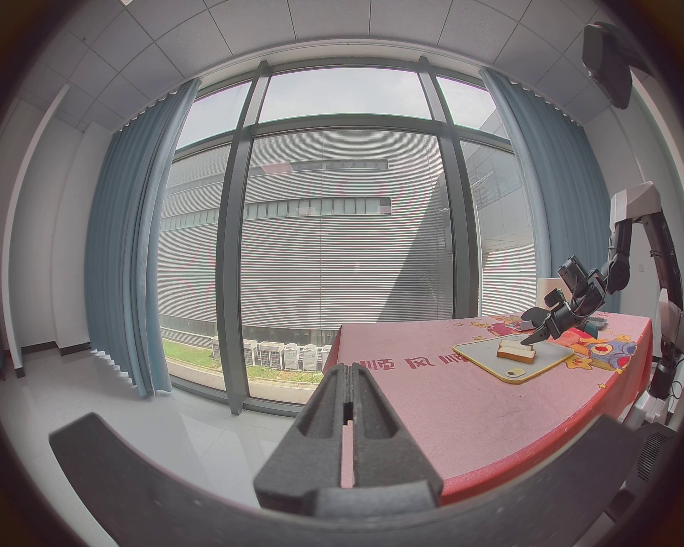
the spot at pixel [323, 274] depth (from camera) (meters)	1.11
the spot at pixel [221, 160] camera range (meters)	1.11
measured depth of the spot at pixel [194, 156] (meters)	1.12
